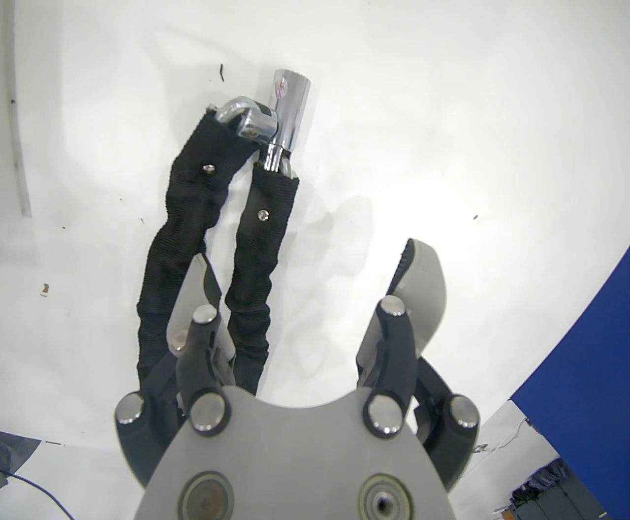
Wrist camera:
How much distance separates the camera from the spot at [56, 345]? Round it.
approximately 7 inches
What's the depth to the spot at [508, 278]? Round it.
approximately 8 inches
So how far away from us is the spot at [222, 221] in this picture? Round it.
approximately 6 inches
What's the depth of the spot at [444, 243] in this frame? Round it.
approximately 7 inches
